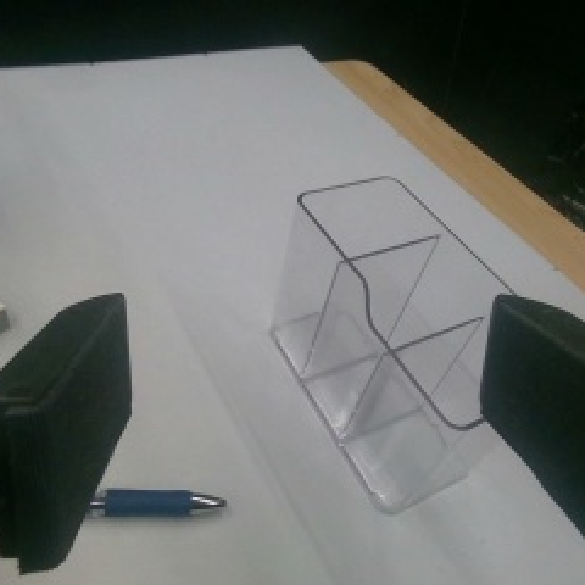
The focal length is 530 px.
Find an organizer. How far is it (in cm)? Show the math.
Pixel: (391, 291)
Edges: (300, 384), (490, 271)
Apparent span = sqrt((490 - 300)**2 + (384 - 271)**2) = 221 px
True span ~ 11.5 cm
Distance from the camera = focal length * true span / apparent span = 530 * 11.5 / 221 = 27.6 cm
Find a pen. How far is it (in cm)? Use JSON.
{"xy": [118, 503], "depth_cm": 23.3}
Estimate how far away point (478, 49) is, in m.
1.44
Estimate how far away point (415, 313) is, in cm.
27.6
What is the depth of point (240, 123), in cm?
49.9
